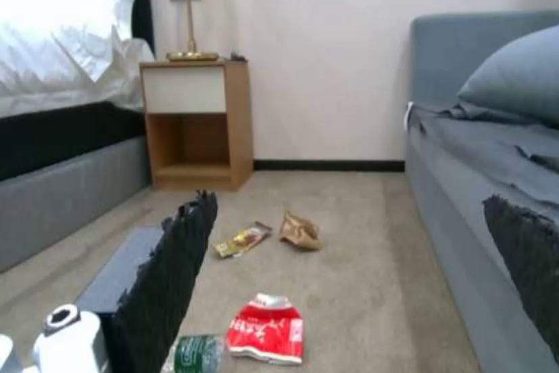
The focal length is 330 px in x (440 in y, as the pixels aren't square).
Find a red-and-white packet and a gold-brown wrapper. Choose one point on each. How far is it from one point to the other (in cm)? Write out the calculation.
Red-and-white packet: at (267, 330), depth ≈ 66.9 cm
Gold-brown wrapper: at (298, 230), depth ≈ 103.3 cm
Offset in the image plane ≈ 13.7 cm
Depth offset = 103.3 − 66.9 = 36.4 cm
Straight-line distance = √(offset in the image plane² + depth offset²) = √(13.7² + 36.4²) = 38.9 cm
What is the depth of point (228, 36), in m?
1.711
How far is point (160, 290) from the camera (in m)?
0.079
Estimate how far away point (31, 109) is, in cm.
99.3
